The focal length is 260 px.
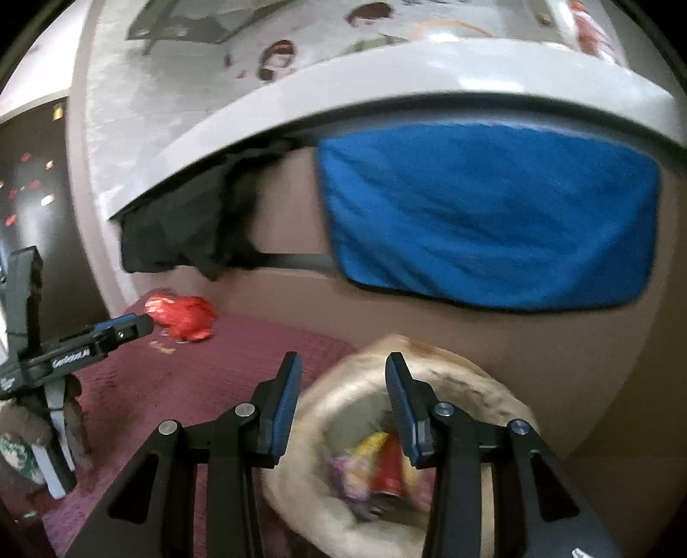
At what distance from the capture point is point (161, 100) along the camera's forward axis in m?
0.71

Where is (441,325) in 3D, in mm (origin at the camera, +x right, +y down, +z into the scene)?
(111, 38, 279)

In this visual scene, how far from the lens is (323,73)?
0.606 ft

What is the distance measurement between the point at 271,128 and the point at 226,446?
0.29 m

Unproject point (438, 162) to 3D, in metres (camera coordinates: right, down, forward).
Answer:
(0.082, -0.110, 0.197)

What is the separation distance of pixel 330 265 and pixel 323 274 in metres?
0.02

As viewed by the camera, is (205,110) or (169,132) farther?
(205,110)

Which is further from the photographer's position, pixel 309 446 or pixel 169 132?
pixel 169 132

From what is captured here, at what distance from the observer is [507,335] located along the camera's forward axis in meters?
0.24

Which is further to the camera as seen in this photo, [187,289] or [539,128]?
[187,289]

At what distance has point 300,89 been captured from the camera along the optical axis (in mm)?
202

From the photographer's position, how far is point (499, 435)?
0.211 ft

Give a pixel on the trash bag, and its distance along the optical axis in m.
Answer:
[494, 399], 0.219 m

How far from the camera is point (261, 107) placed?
22.9cm

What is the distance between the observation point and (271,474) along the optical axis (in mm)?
190

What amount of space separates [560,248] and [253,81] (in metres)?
1.17

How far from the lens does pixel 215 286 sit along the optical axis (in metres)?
0.47

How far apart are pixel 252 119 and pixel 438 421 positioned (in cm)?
31.8
